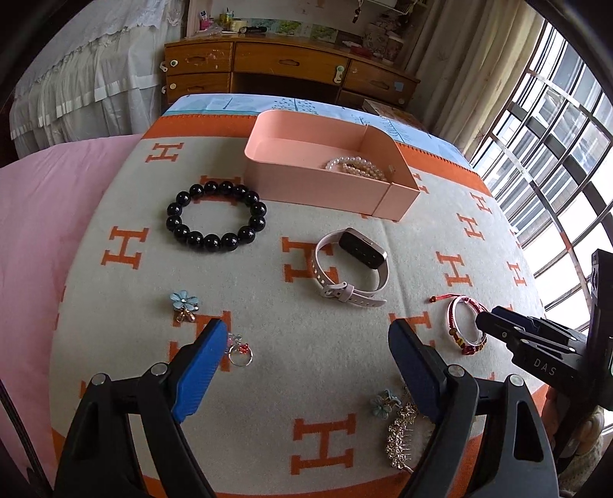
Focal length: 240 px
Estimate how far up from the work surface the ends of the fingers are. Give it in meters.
0.042 meters
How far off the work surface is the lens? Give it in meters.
0.169 meters
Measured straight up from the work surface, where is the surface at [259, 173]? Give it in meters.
0.033 meters
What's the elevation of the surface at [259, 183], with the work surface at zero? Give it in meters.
0.022 meters
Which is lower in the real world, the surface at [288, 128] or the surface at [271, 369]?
the surface at [271, 369]
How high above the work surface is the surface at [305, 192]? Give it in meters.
0.017 meters
